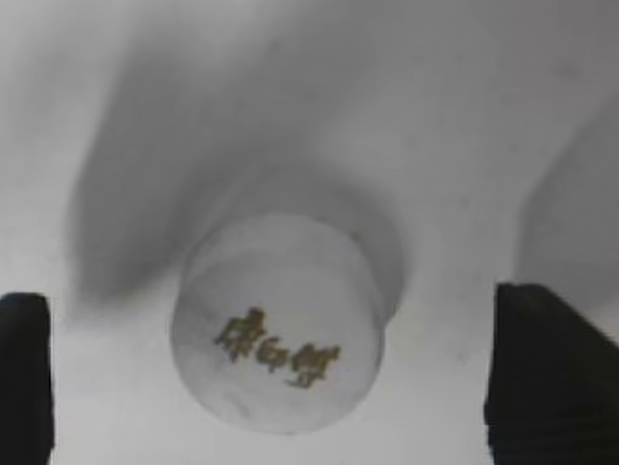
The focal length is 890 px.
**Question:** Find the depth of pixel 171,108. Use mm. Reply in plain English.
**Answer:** The distance between the lens and pixel 171,108 is 123 millimeters.

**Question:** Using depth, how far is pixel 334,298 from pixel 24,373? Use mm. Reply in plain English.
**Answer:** A straight line from pixel 334,298 to pixel 24,373 would be 39 millimeters long.

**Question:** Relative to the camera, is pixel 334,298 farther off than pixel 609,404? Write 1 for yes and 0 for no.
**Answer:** 1

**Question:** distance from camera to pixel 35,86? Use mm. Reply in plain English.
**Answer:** The distance from the camera to pixel 35,86 is 123 millimeters.

